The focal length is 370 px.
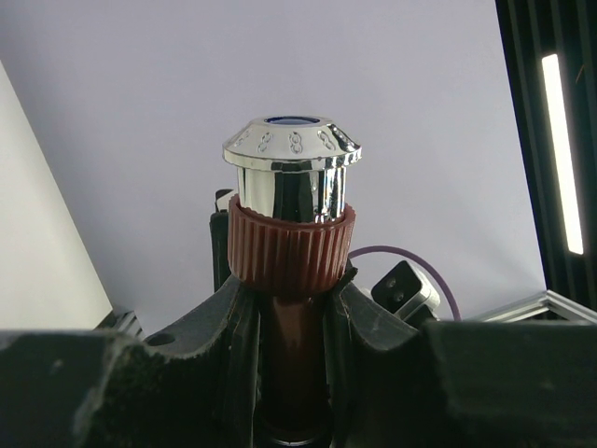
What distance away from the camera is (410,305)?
261mm

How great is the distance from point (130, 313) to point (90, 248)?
15.7 cm

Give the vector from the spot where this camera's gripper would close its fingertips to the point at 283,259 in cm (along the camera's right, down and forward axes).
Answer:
(-0.1, -0.9, -5.1)

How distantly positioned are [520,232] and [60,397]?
952 mm

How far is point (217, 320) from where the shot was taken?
8.7cm

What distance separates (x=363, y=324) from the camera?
0.275 ft

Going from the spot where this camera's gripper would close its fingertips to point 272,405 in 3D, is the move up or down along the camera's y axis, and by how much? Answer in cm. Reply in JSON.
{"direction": "down", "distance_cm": 3.6}

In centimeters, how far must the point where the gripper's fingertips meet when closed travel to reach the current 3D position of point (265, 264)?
5.0

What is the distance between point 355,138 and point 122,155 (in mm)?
461

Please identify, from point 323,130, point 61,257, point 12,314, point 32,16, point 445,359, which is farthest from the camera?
point 32,16

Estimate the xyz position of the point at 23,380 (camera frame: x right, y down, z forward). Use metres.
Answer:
(-0.024, 0.013, 0.031)

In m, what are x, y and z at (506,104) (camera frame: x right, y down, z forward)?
(0.436, -0.258, 0.766)

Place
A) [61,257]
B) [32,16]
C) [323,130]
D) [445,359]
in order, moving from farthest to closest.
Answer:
[32,16] → [61,257] → [323,130] → [445,359]

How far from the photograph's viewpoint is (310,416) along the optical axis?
10.9cm

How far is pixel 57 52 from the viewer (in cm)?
66.2

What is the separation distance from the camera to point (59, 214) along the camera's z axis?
628 millimetres

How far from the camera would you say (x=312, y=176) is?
0.309 ft

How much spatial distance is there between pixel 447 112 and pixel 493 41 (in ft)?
0.55

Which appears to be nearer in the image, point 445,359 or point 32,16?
point 445,359

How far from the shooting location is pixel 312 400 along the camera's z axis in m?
0.11

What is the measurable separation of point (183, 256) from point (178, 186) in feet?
0.47

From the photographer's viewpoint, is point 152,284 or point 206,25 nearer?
point 206,25

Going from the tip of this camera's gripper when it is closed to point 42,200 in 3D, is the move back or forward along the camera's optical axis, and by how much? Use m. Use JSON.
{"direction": "forward", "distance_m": 0.444}

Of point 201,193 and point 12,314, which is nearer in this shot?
point 12,314

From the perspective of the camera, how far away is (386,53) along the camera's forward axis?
72.0 cm

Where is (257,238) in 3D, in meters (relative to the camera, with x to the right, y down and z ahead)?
(-0.011, 0.003, 0.099)

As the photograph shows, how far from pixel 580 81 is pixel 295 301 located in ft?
6.13
